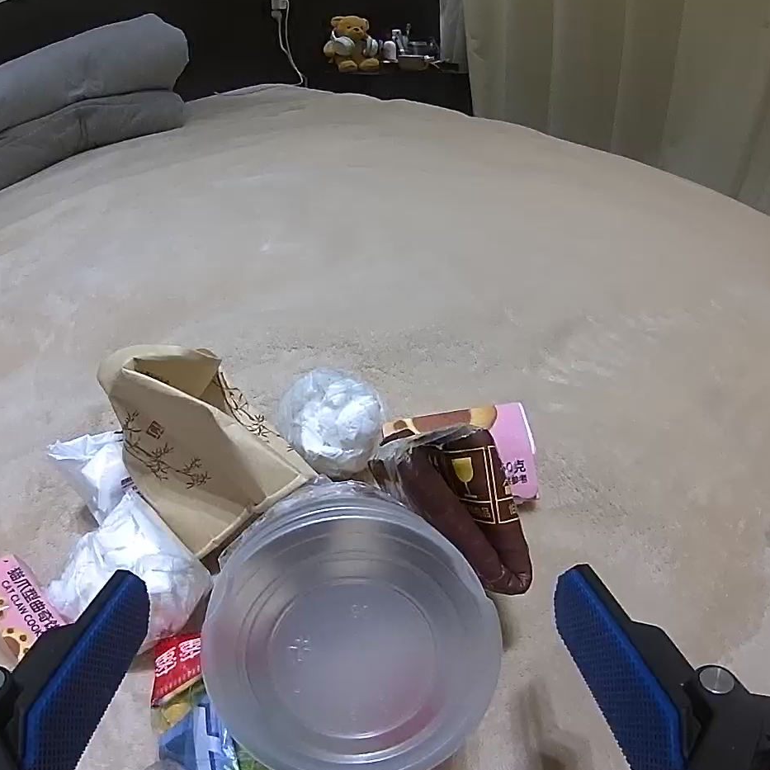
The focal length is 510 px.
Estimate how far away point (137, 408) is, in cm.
17.1
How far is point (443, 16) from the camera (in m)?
1.64
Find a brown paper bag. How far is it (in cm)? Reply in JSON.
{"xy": [203, 460], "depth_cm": 17.6}
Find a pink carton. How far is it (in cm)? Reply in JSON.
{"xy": [11, 601], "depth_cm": 15.3}
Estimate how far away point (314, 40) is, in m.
1.51
